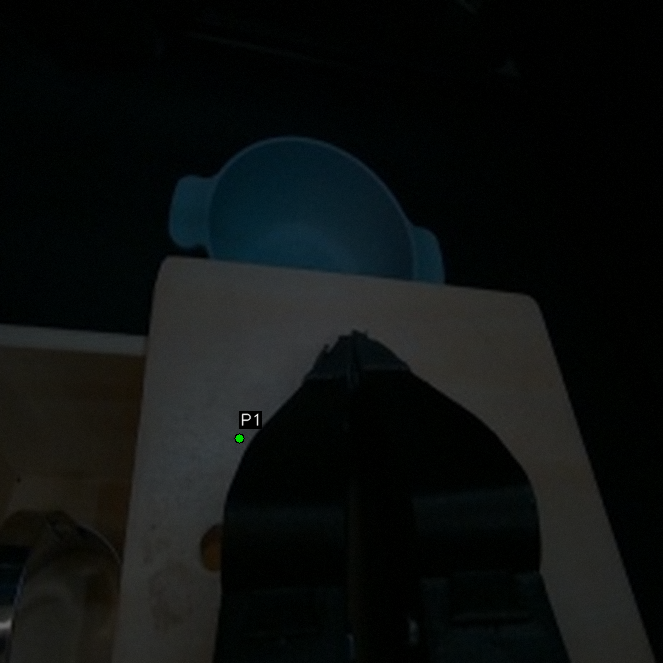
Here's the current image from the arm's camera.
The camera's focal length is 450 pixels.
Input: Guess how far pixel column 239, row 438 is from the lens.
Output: Roughly 0.120m
